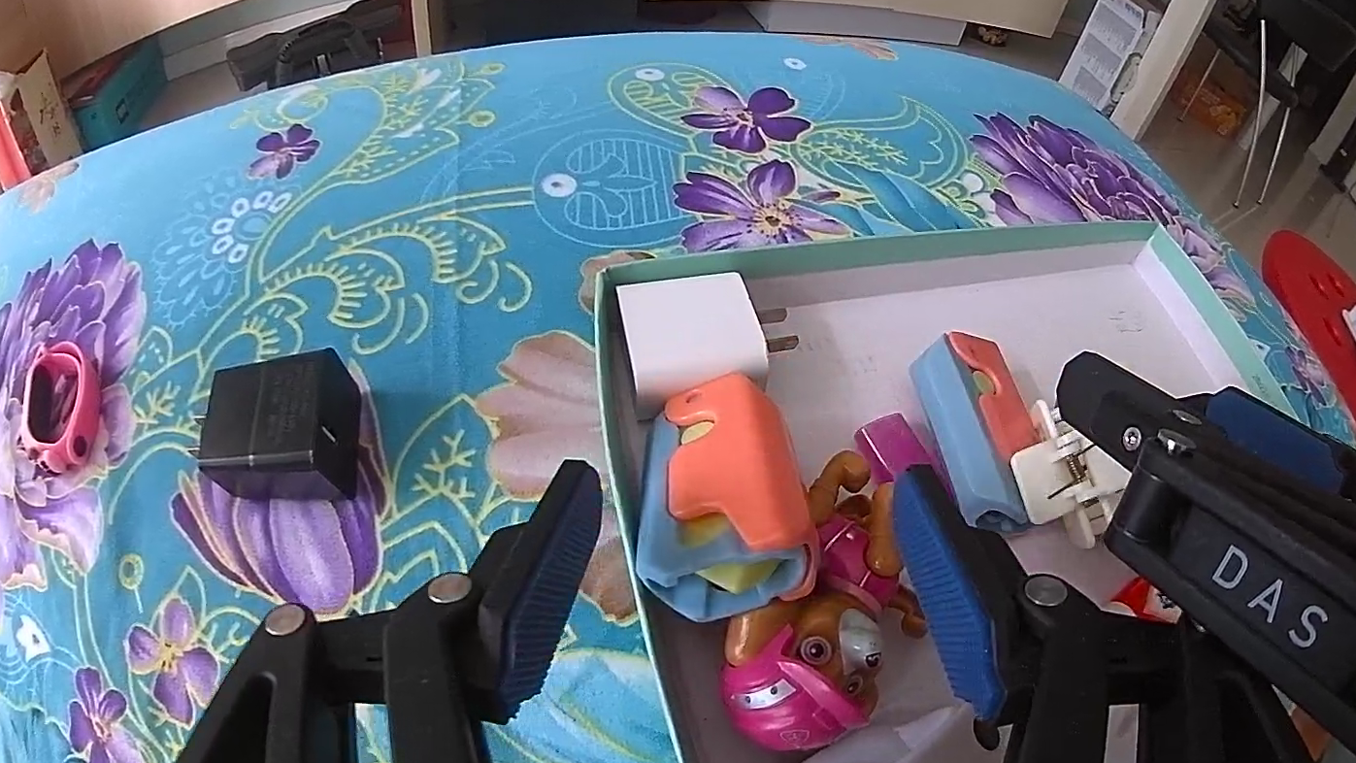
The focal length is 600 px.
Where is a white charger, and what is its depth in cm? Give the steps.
Location: (688, 345)
Opposite edges: (628, 352), (761, 328)
Apparent size = sqrt((761 - 628)^2 + (352 - 328)^2) = 135 px
Actual size: about 4.1 cm
Depth = focal length * actual size / apparent size = 600 * 4.1 / 135 = 18.2 cm
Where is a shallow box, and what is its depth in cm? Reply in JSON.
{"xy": [1159, 252], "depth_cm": 26.6}
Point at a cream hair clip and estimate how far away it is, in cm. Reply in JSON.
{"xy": [1062, 476], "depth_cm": 15.0}
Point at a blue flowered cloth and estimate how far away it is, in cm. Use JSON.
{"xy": [441, 175], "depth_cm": 23.6}
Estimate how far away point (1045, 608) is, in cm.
6.8
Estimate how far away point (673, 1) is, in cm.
125.5
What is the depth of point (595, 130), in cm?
27.1
